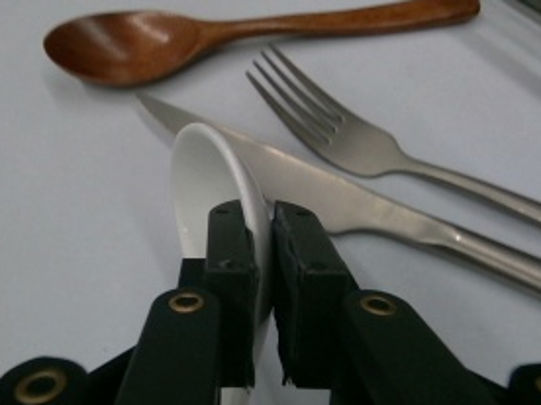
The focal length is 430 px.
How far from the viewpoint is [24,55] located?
19.1 centimetres

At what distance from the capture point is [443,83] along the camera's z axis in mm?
176

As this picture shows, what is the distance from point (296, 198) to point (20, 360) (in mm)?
106

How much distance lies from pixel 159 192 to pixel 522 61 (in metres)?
0.152

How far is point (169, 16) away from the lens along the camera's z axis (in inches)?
7.04

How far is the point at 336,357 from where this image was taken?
74 millimetres

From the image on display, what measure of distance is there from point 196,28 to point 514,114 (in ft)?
0.418

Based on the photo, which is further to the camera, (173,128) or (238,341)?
(173,128)

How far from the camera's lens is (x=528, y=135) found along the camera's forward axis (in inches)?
6.52

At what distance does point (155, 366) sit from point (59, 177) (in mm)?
129

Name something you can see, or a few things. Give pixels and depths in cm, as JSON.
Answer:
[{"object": "knife", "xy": [389, 220], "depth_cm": 14.8}]

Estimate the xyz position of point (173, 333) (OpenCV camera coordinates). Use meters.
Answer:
(-0.014, 0.019, 0.060)

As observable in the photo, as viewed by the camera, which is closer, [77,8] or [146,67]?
[146,67]

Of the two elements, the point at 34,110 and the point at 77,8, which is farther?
the point at 77,8

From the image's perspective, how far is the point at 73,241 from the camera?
14.6 centimetres

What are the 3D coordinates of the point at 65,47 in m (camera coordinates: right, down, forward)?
(-0.086, -0.065, 0.168)

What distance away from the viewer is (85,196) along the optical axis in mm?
154

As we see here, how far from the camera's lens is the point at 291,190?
0.153 meters
